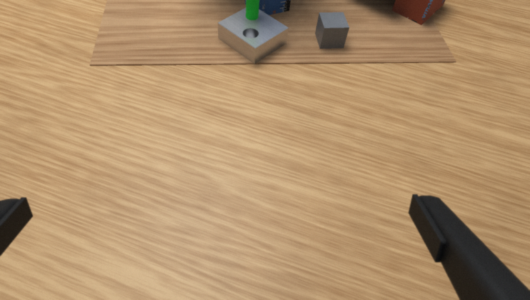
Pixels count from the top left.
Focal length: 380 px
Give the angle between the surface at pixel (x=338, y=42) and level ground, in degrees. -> around 90°
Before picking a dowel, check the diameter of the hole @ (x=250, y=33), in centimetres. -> around 1.8 cm
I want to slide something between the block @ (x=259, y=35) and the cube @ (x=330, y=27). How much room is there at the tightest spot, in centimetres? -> around 3.8 cm
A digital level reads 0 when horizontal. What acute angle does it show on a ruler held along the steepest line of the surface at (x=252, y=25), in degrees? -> around 1°
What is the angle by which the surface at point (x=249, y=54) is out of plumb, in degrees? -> around 0°
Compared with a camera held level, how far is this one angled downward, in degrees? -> around 54°
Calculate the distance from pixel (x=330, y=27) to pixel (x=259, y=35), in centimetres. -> around 8.0 cm
